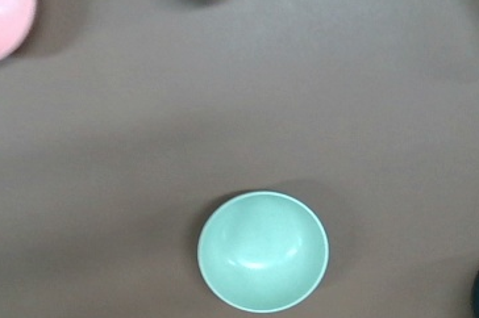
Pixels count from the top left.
Would the green bowl go between two walls 8 inches apart? Answer yes or no.

Yes.

What depth does the camera see the green bowl at?

22.9 inches.

